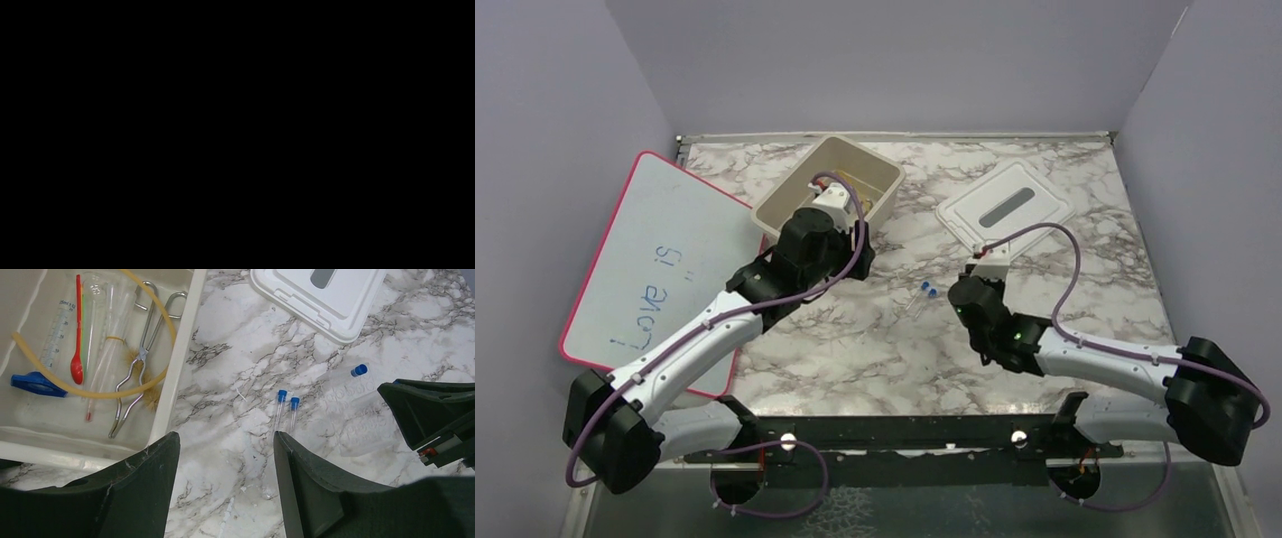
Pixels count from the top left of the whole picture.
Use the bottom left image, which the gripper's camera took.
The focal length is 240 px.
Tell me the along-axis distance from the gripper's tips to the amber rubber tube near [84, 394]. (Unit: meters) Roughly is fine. approx. 0.11m
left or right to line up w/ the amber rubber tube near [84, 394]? left
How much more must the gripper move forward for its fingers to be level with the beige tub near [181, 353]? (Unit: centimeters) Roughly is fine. approx. 9cm
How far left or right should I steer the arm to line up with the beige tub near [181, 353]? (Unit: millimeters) left: 42mm
